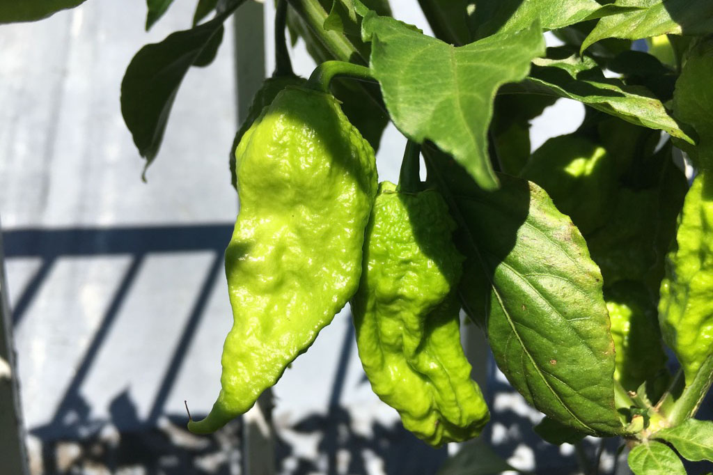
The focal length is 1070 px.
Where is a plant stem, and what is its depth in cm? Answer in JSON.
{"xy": [335, 72], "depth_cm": 22.8}
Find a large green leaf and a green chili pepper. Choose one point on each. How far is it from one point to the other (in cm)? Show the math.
Large green leaf: at (537, 296), depth ≈ 23.5 cm
Green chili pepper: at (291, 241), depth ≈ 22.4 cm
Difference in the image plane ≈ 5.5 cm
Depth difference = 23.5 - 22.4 = 1.1 cm
Total distance = √(difference in the image plane² + depth difference²) = √(5.5² + 1.1²) = 5.6 cm
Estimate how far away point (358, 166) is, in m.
0.226
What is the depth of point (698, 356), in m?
0.248
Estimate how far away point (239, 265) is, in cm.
22.3
